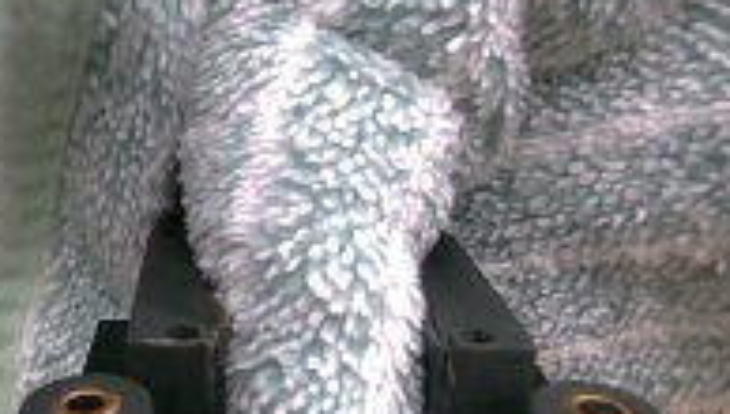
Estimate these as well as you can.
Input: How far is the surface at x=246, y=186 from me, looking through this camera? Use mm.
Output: 82 mm
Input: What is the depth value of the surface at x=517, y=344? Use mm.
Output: 77 mm
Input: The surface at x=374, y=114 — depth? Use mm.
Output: 86 mm
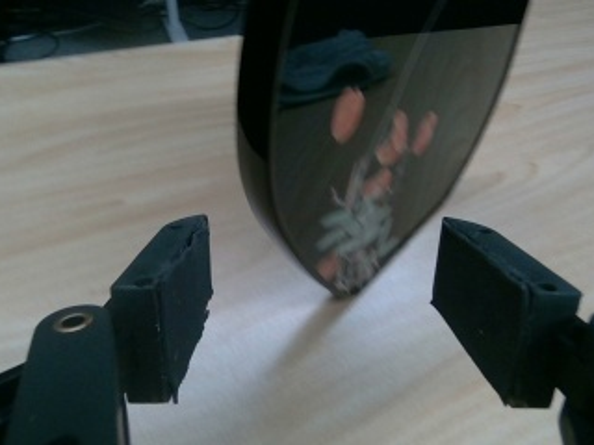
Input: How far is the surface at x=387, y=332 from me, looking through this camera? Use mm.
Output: 204 mm
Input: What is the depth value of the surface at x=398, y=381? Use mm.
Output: 189 mm
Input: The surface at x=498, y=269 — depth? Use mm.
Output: 78 mm
